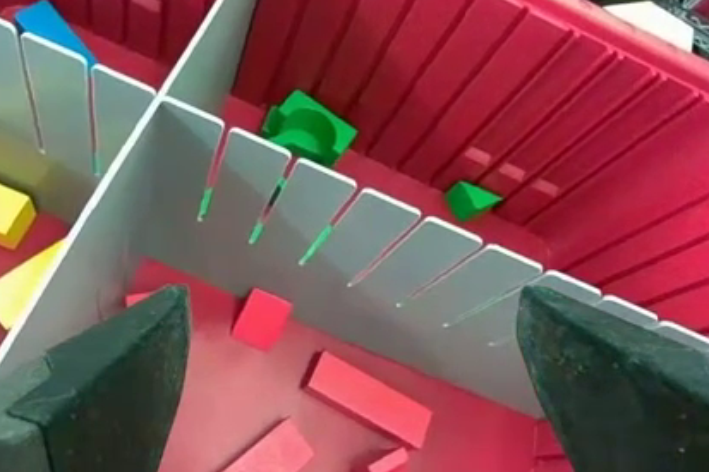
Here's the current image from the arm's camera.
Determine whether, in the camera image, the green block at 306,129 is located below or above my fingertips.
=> above
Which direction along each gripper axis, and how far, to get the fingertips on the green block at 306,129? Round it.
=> 1 cm to the left / 4 cm down / 35 cm forward
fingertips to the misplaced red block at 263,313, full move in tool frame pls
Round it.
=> 4 cm to the left / 14 cm down / 24 cm forward
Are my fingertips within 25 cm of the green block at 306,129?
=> nope
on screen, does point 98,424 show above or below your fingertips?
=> below
